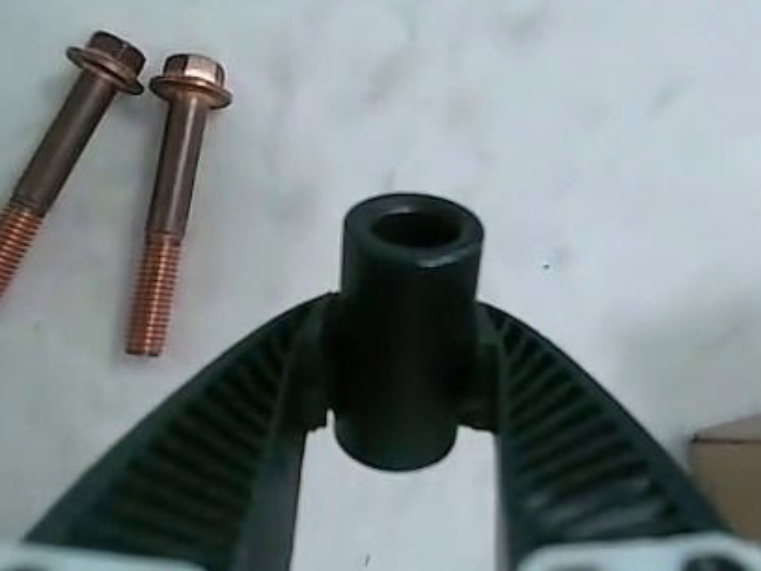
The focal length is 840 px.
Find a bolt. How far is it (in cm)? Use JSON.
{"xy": [166, 200], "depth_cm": 20.2}
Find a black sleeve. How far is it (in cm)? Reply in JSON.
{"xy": [409, 275], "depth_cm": 11.3}
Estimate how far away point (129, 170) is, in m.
0.212
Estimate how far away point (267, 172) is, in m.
0.216
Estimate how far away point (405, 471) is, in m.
0.129
